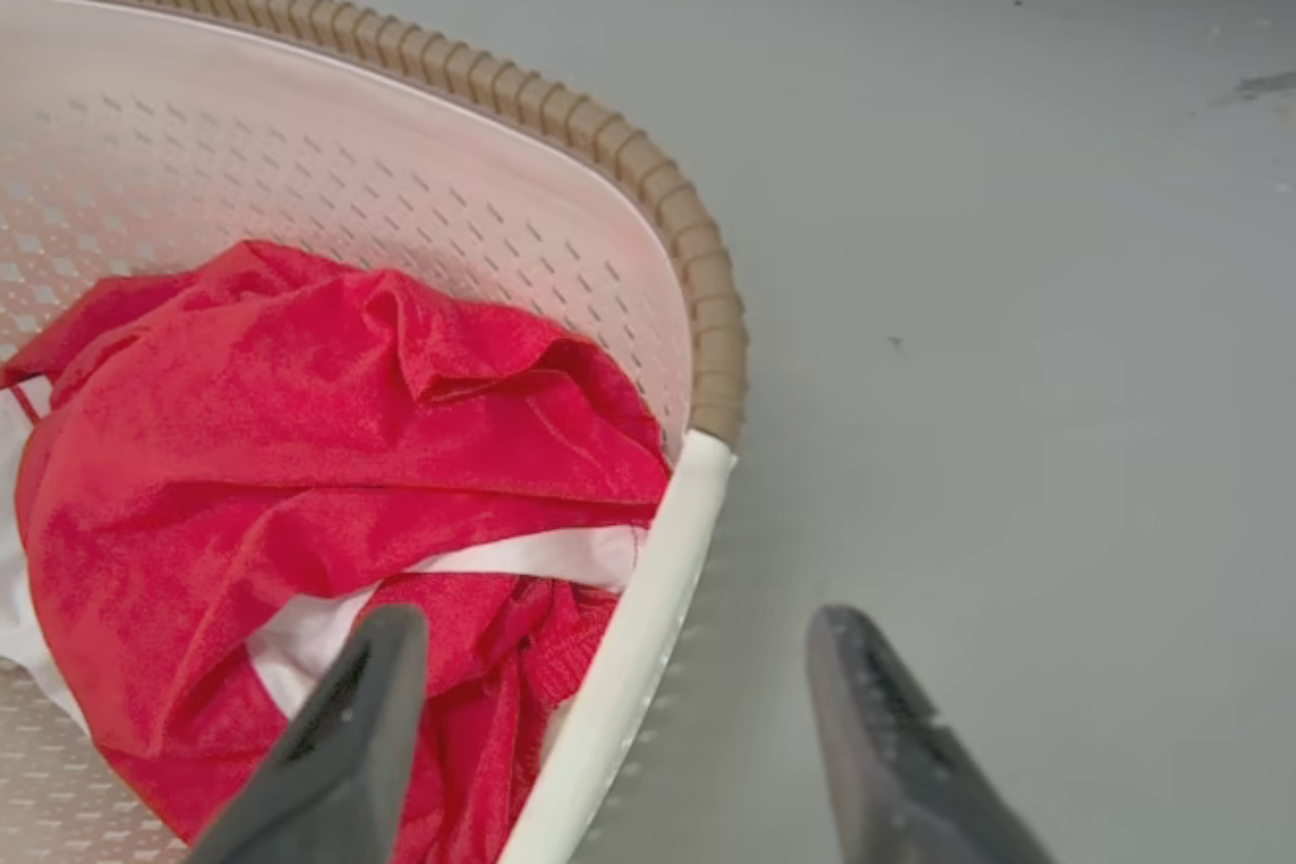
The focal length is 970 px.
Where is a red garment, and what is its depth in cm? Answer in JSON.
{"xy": [327, 424], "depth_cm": 30.4}
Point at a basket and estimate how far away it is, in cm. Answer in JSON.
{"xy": [73, 113], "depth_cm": 31.5}
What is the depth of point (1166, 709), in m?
0.317
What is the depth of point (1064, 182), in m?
0.357
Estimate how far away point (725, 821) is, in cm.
33.2
